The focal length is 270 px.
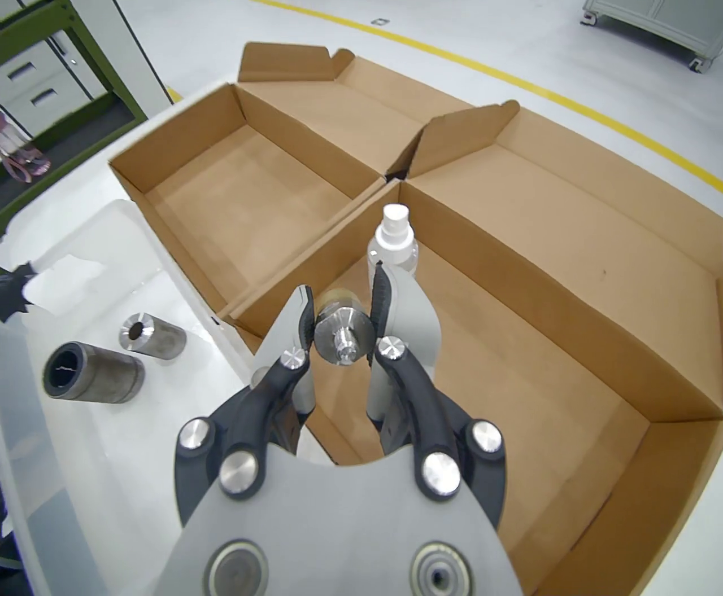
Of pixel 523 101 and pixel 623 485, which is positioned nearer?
pixel 623 485

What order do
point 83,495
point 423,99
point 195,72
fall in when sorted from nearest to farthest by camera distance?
1. point 83,495
2. point 423,99
3. point 195,72

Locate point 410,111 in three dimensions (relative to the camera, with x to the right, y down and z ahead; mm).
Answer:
(101, -290, 434)

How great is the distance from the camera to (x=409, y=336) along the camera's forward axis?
9.9cm

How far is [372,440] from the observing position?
23.6 centimetres

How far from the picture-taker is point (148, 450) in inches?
10.14

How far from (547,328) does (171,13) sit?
14.418 feet

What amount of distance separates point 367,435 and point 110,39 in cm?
216.1

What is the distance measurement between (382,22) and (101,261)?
2694mm

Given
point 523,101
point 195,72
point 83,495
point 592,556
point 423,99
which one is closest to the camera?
point 592,556

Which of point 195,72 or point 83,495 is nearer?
point 83,495

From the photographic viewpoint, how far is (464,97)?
1.425 metres

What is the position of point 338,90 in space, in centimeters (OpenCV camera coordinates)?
(-2.0, -34.0, 45.4)

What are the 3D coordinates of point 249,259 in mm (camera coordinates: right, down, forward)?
(-124, -34, 332)

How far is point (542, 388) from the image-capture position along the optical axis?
0.234 metres

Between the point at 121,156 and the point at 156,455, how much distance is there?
382mm

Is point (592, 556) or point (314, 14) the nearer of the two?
point (592, 556)

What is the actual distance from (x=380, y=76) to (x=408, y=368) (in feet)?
1.840

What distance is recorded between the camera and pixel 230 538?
0.047m

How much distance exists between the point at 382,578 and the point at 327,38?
106.21 inches

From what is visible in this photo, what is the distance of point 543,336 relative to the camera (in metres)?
0.252

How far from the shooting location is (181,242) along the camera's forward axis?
1.172 ft

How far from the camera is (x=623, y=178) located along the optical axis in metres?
0.296
